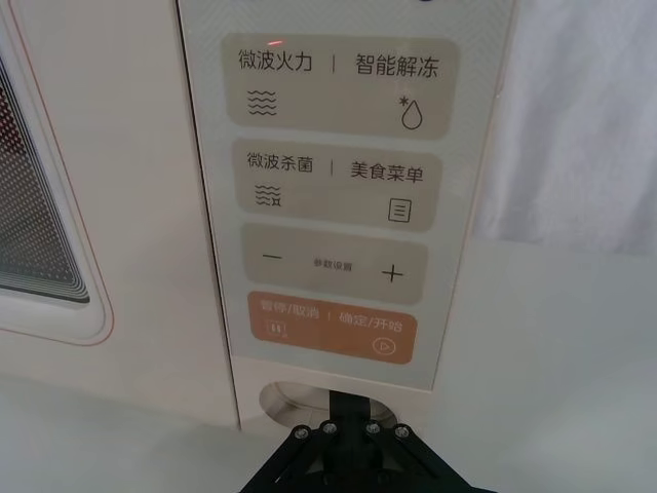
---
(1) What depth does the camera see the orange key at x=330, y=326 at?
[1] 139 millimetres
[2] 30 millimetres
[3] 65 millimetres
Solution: [1] 139 millimetres
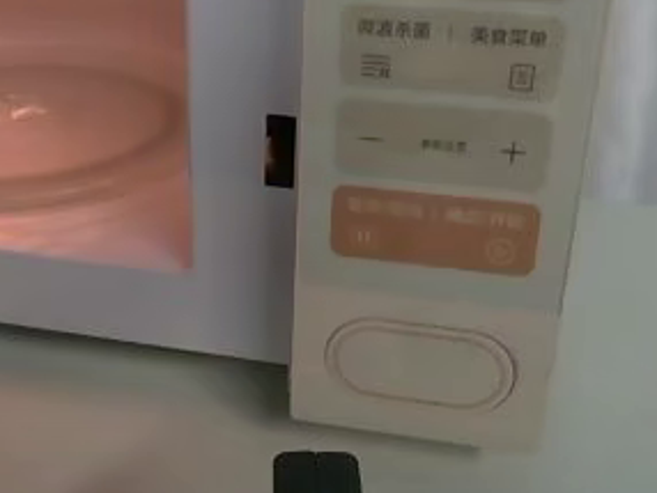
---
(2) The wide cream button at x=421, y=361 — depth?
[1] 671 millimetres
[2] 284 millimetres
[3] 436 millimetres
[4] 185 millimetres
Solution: [2] 284 millimetres
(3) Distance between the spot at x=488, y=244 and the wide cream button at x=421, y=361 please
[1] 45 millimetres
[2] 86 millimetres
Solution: [1] 45 millimetres
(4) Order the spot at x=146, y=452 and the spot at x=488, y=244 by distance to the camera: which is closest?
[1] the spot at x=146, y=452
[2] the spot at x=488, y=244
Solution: [2] the spot at x=488, y=244
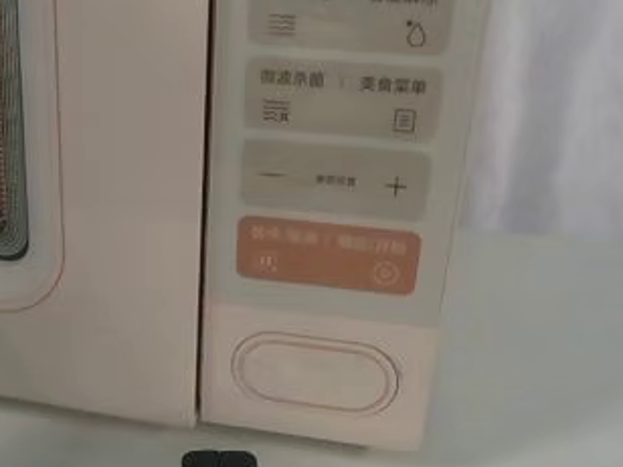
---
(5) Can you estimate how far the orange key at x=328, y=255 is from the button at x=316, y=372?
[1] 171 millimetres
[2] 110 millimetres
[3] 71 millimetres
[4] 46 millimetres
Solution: [4] 46 millimetres
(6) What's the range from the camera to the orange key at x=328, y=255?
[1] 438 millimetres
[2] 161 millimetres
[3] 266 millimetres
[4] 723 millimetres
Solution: [3] 266 millimetres
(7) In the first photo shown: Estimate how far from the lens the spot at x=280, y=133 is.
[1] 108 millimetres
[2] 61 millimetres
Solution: [1] 108 millimetres
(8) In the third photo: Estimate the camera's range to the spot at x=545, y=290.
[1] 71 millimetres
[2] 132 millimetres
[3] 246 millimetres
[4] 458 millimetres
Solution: [4] 458 millimetres
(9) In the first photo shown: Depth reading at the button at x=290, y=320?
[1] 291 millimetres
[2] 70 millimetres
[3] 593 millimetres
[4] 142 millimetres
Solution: [4] 142 millimetres
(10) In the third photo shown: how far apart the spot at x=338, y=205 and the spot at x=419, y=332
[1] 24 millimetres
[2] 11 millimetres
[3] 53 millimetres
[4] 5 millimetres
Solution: [3] 53 millimetres
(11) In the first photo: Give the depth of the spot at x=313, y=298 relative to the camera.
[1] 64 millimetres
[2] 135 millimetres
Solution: [2] 135 millimetres
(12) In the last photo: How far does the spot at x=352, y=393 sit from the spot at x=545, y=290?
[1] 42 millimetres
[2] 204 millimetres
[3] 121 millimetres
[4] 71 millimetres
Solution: [2] 204 millimetres
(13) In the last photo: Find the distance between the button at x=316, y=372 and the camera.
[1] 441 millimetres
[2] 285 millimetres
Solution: [2] 285 millimetres
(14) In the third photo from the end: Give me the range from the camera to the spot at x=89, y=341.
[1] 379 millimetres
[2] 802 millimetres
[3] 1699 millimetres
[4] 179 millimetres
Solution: [4] 179 millimetres
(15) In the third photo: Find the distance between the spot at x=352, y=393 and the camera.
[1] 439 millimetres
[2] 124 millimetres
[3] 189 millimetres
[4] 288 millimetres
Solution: [4] 288 millimetres
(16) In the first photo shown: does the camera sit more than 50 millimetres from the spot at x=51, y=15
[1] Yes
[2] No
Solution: [1] Yes
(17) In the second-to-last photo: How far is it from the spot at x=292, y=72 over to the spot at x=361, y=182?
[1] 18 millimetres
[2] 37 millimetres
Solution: [2] 37 millimetres
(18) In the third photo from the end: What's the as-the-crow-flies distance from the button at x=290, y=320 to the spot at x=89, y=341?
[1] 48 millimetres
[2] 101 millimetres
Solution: [2] 101 millimetres
